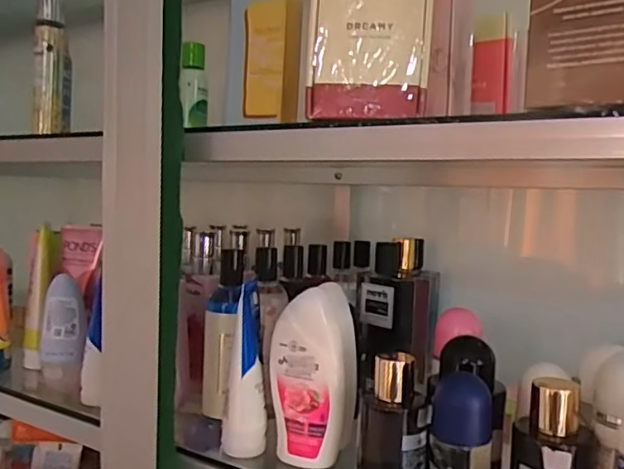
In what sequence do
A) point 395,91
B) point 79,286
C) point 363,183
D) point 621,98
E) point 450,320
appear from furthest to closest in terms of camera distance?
point 363,183 → point 79,286 → point 450,320 → point 395,91 → point 621,98

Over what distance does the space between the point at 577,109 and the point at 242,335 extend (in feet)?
0.859

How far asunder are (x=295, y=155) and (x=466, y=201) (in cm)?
23.8

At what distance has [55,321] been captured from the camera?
0.560 m

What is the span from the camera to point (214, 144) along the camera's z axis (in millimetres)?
620

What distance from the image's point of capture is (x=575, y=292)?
0.742 meters

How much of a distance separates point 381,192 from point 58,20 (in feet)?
1.428

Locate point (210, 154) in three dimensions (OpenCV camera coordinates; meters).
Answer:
(-0.109, -0.086, 0.624)

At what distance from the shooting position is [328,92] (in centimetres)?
37.3

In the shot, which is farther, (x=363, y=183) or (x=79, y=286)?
(x=363, y=183)

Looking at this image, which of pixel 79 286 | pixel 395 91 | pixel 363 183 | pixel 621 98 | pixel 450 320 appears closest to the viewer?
pixel 621 98

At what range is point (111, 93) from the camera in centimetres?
44.0

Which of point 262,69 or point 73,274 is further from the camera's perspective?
point 73,274

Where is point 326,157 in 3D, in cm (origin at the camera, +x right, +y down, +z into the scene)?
(1.7, -8.9, 67.4)

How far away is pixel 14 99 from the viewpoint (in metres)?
0.812

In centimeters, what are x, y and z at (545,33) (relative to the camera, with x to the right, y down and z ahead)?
(11.9, -10.3, 29.7)

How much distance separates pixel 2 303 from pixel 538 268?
65.0cm

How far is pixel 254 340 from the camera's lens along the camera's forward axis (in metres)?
0.433

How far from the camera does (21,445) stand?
80.0 centimetres

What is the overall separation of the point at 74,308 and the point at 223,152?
0.219 metres

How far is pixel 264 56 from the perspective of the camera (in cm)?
45.1

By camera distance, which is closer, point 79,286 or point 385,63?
point 385,63

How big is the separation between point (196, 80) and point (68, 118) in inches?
9.27
